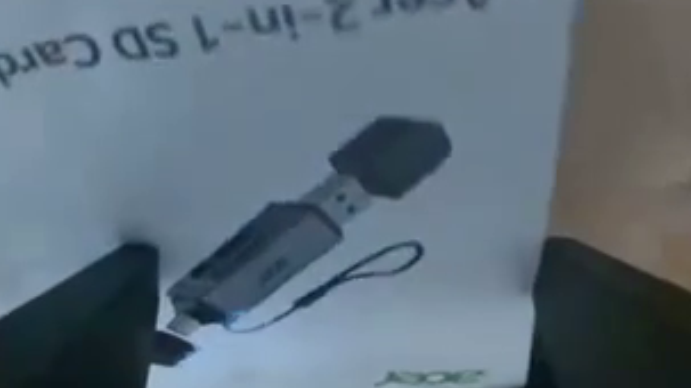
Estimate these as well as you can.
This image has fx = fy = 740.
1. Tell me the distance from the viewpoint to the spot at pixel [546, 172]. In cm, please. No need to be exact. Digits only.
9
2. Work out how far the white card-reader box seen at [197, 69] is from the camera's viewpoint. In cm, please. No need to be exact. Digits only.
7
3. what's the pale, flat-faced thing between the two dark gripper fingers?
packaging for an acer sd card reader
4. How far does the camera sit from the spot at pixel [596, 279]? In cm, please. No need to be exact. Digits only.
9
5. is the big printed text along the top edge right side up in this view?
no, it's upside down
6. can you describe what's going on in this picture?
a pale package for an acer 2-in-1 sd card reader fills most of the view, with its print upside down. it shows a picture of a dark reader with a usb plug, a cap and a wrist loop. two dark gripper fingers poke in from the lower left and right, and there's a tan surface on the right.
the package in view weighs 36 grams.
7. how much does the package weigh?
36 grams
